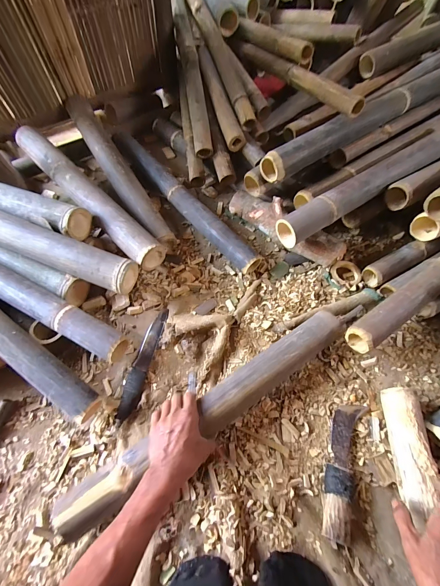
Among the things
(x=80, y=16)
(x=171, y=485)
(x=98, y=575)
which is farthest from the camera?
(x=80, y=16)

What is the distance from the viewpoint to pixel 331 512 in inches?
18.44

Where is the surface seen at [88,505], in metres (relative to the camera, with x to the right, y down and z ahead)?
(-0.207, 0.337, 0.427)

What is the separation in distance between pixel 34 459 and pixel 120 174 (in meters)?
0.697

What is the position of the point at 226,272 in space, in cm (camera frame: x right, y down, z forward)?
(1.7, -5.6, 72.4)

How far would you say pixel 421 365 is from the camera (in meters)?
0.614

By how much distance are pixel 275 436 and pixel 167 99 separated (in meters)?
1.150

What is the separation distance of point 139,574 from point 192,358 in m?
0.368

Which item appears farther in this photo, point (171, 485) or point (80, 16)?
point (80, 16)

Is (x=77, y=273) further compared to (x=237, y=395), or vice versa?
(x=77, y=273)

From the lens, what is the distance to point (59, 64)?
78.7 centimetres

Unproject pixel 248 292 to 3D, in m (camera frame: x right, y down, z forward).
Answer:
(0.072, -0.002, 0.693)

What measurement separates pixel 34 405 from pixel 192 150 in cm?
76.6

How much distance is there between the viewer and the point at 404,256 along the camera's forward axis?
0.661m

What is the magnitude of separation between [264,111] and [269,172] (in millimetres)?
270

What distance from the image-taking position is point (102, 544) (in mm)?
332

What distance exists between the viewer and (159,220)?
0.723 meters

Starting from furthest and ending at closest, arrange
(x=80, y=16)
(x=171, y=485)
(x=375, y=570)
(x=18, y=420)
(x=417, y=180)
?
1. (x=80, y=16)
2. (x=417, y=180)
3. (x=18, y=420)
4. (x=375, y=570)
5. (x=171, y=485)

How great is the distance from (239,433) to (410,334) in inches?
18.25

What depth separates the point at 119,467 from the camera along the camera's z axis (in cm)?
45.8

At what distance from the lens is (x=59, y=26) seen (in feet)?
2.379

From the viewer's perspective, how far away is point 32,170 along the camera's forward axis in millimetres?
860

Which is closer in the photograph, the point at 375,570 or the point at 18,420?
the point at 375,570
